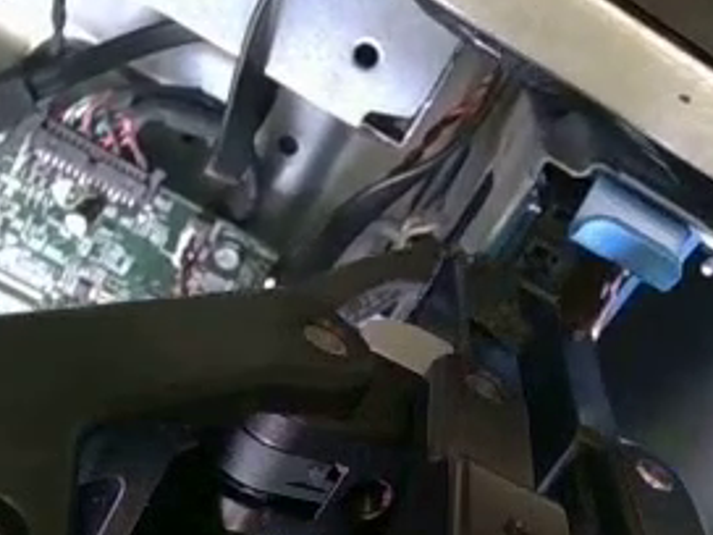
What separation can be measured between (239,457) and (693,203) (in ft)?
0.252

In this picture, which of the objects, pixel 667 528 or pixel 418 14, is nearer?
pixel 667 528

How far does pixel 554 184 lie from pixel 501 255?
0.013m

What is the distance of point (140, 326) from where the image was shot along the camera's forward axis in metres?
0.098

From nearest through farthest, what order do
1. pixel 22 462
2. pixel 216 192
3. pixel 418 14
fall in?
1. pixel 22 462
2. pixel 418 14
3. pixel 216 192

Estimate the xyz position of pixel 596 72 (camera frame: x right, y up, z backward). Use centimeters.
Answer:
(2.8, 2.3, -12.3)

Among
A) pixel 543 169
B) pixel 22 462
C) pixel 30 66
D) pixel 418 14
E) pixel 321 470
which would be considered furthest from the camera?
pixel 30 66

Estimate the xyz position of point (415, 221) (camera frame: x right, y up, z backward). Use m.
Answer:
(0.012, 0.009, -0.206)

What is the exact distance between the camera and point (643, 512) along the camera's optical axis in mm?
110

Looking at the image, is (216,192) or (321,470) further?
(216,192)

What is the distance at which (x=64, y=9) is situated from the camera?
265mm

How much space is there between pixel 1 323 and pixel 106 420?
1.3 cm

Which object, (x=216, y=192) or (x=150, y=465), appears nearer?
(x=150, y=465)

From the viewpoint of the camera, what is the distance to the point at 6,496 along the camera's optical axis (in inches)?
2.86

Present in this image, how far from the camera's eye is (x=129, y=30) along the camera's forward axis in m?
0.288

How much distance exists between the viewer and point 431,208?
203 mm

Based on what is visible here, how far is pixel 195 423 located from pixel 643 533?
0.158 feet

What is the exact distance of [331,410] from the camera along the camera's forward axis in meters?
0.105

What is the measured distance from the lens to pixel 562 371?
13.7 centimetres

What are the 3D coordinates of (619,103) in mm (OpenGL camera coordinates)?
(32, 20, -124)

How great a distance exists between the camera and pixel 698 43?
12.1cm
